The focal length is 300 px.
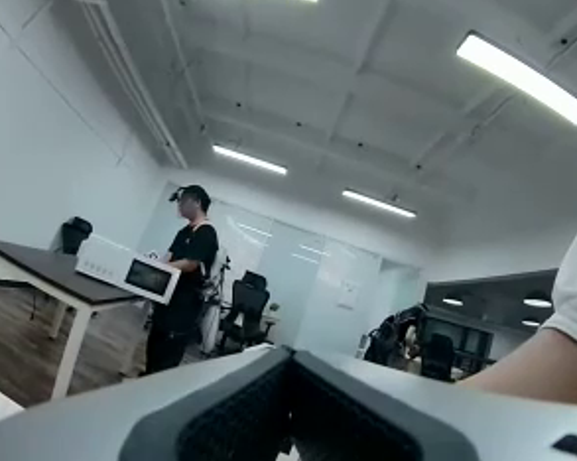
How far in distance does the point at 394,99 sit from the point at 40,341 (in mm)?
4250

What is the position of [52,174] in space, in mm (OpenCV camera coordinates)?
(-2548, -573, 2669)

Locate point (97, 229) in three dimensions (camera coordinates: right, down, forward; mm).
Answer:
(-2780, 14, 3898)

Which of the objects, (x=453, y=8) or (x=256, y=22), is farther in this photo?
(x=256, y=22)

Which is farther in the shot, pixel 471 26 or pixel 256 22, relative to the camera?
pixel 256 22

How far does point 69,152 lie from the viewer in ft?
9.249

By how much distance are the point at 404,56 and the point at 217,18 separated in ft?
6.851

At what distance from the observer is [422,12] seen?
2.067 m

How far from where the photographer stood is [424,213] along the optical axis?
5.371 metres

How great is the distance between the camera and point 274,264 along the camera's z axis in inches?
198.61

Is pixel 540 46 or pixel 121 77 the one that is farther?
pixel 121 77

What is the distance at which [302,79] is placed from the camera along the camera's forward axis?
3460mm

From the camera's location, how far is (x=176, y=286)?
6.092 ft

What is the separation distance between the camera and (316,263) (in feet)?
16.736

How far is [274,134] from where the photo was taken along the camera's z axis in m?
4.526

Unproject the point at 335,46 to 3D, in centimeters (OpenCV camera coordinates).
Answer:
(49.9, -193.4, 276.5)

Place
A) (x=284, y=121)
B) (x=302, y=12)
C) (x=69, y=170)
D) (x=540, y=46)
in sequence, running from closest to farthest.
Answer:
(x=540, y=46), (x=302, y=12), (x=69, y=170), (x=284, y=121)

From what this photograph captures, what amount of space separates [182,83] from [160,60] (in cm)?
52.3

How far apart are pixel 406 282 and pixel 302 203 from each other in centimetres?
237.1

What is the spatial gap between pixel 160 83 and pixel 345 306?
15.075 feet

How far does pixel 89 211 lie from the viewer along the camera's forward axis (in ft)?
11.743

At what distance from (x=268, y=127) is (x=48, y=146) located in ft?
10.093

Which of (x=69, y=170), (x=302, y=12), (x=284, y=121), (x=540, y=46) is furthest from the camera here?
(x=284, y=121)
